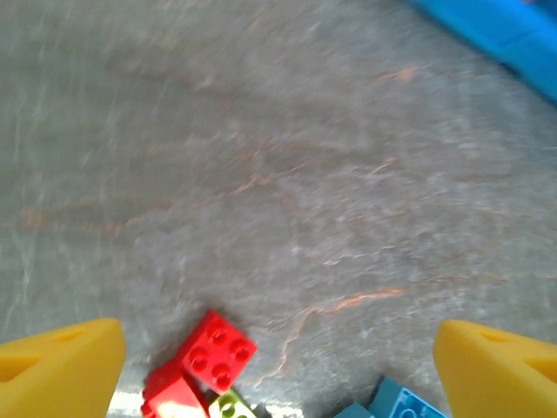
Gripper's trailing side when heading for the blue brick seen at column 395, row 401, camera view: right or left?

left

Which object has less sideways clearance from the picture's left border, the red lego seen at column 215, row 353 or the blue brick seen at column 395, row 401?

the red lego

